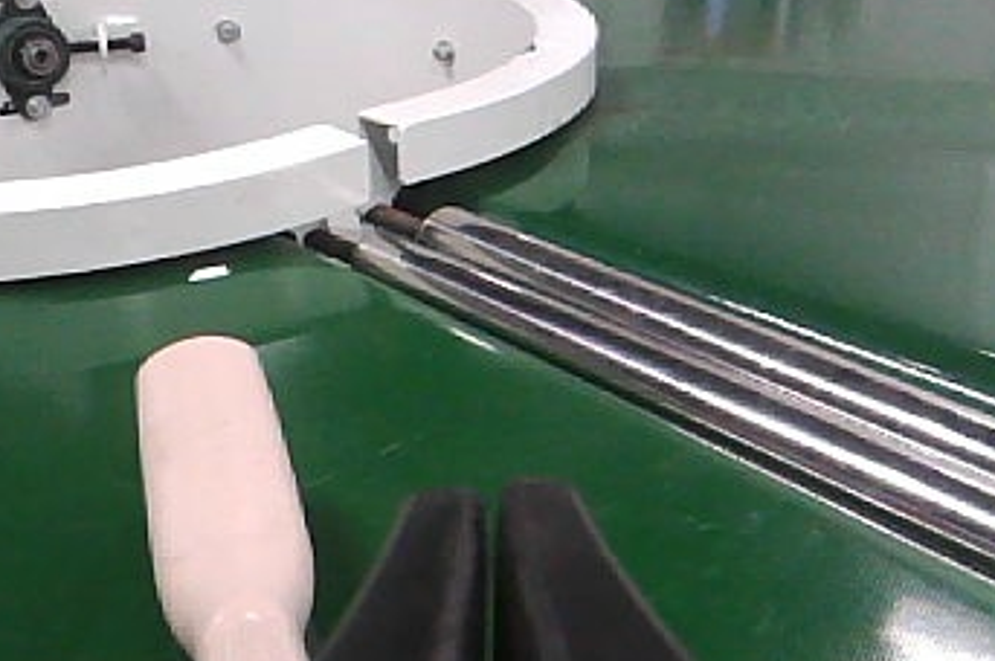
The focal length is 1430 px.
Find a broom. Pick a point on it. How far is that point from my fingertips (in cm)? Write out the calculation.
Where the fingertips would meet: pixel (480, 588), depth ≈ 12.0 cm
Broom: pixel (224, 514), depth ≈ 34.7 cm
Forward = object depth − fingertip depth = 34.7 − 12.0 = 22.7 cm
Right of the fingertips ≈ -6.2 cm
Down from the fingertips ≈ 3.9 cm
Straight-line distance = √(forward² + right² + down²) = √(22.7² + (-6.2)² + 3.9²) = 23.9 cm
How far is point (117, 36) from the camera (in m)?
1.134
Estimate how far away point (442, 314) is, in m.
0.597
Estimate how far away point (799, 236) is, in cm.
67.6
